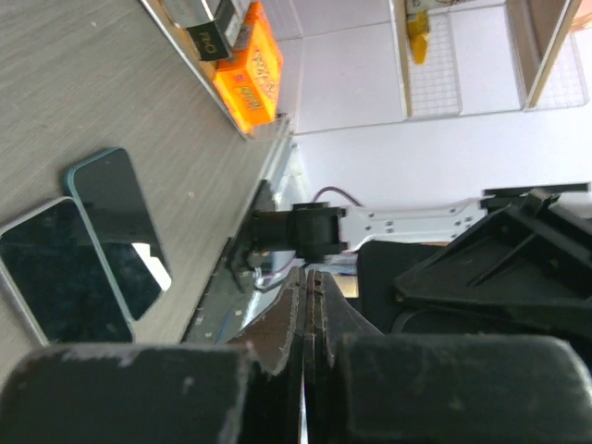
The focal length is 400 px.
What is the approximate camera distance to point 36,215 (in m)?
0.277

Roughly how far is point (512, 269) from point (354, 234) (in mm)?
365

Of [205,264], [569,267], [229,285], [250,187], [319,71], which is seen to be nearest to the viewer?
[569,267]

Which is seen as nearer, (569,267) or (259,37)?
(569,267)

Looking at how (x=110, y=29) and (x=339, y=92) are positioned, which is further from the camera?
(x=339, y=92)

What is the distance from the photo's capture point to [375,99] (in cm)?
78.2

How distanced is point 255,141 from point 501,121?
1.583 feet

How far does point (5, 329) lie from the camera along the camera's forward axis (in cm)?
26.0

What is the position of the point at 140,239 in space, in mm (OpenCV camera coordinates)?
(-142, 16, 374)

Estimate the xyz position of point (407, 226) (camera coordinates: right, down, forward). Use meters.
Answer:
(0.153, 0.006, 0.540)

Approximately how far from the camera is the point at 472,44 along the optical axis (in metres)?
0.680

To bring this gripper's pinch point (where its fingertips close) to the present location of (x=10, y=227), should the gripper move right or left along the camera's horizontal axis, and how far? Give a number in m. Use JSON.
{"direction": "left", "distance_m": 0.186}

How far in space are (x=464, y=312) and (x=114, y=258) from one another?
28.1 cm

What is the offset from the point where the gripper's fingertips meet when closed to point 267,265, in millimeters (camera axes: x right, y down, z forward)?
(-52, 55, 529)

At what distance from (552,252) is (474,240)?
0.121 feet

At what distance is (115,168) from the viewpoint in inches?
13.62

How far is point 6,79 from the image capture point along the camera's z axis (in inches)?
10.58

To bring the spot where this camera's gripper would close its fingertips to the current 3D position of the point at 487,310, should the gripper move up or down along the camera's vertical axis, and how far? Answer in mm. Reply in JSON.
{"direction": "down", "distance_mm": 23}

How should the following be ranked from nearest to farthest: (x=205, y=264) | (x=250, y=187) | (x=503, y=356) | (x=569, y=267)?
1. (x=503, y=356)
2. (x=569, y=267)
3. (x=205, y=264)
4. (x=250, y=187)

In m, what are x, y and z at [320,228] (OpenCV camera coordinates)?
(0.035, 0.010, 0.565)

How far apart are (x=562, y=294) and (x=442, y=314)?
2.27 inches

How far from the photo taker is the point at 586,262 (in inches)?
7.08

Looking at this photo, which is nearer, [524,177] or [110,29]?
[110,29]

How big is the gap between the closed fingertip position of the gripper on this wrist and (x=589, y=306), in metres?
0.125

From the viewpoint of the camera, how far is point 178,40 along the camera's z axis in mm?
448

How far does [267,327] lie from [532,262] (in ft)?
0.556

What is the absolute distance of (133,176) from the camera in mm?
369
